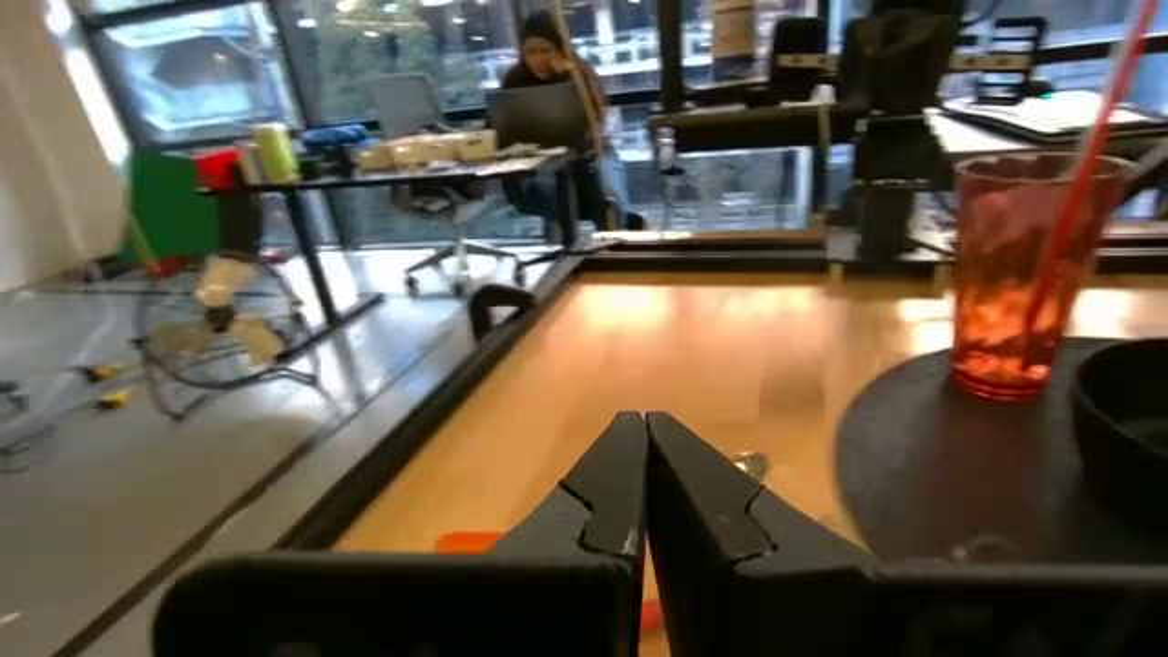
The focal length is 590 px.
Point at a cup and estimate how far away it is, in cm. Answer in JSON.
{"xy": [1011, 185], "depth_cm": 37.2}
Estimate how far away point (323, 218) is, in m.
3.834
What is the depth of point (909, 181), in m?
0.608
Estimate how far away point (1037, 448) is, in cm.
37.4
